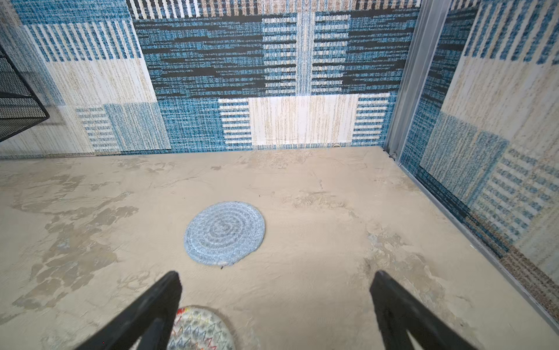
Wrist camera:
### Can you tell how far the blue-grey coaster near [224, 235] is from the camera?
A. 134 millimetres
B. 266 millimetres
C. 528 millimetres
B

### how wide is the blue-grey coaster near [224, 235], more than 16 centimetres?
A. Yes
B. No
B

